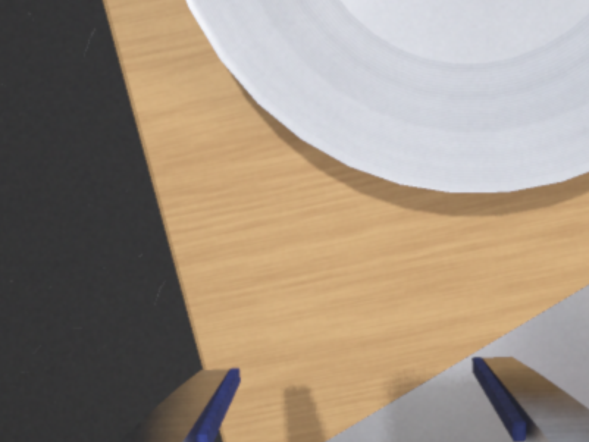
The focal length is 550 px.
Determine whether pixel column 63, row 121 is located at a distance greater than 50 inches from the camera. nope
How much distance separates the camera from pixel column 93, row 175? 33.3 inches
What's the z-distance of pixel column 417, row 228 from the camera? 8.2 inches
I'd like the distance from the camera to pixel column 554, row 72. 7.5 inches
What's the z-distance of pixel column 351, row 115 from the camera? 7.4 inches
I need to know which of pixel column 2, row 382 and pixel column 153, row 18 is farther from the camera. pixel column 2, row 382
